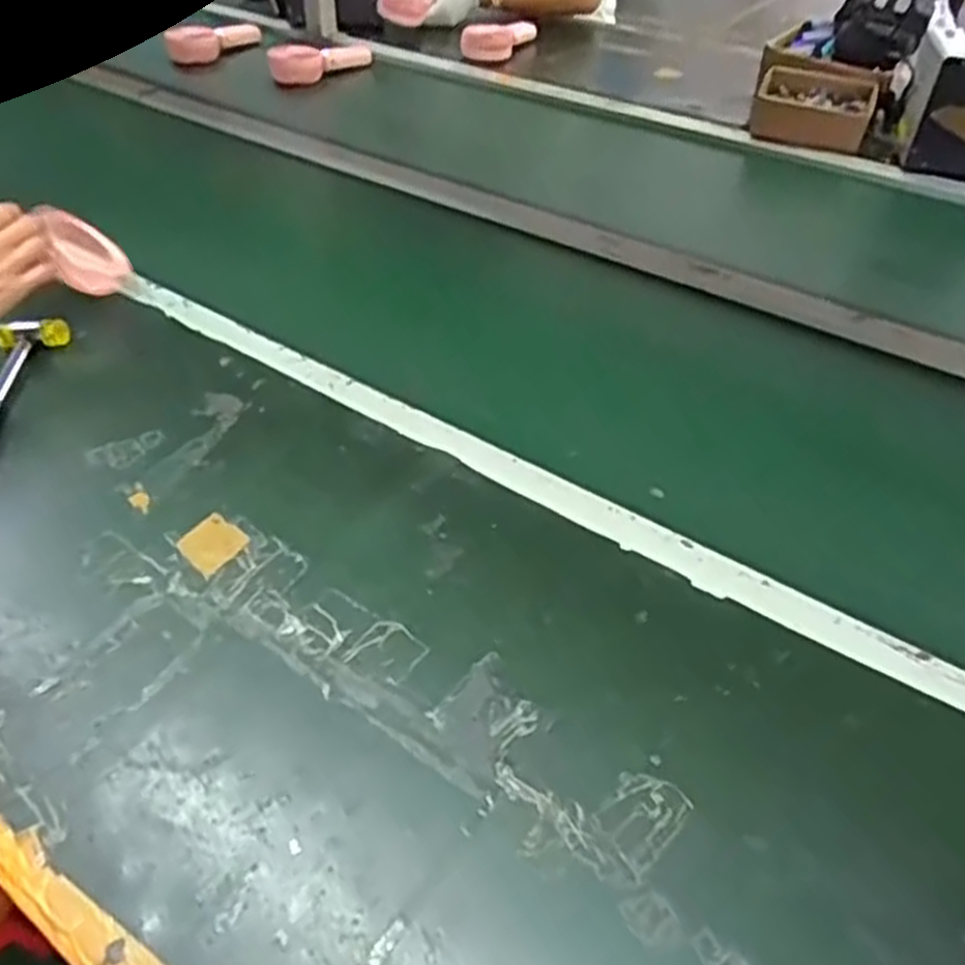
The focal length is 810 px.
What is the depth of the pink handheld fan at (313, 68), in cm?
131.2
